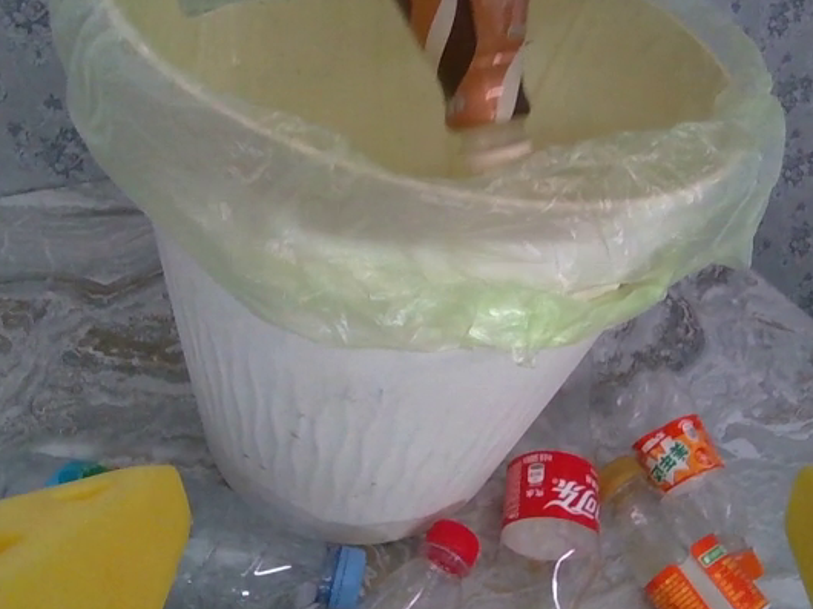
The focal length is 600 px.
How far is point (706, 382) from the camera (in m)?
0.555
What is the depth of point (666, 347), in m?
0.574
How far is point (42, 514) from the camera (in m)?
0.073
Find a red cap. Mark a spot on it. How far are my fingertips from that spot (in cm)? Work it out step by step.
Where the fingertips would meet: pixel (485, 500), depth ≈ 9.3 cm
Red cap: pixel (454, 545), depth ≈ 34.6 cm
Forward = object depth - fingertip depth = 34.6 - 9.3 = 25.3 cm
Right of the fingertips ≈ -1.4 cm
Down from the fingertips ≈ 12.2 cm
Total distance = √(forward² + right² + down²) = √(25.3² + (-1.4)² + 12.2²) = 28.1 cm
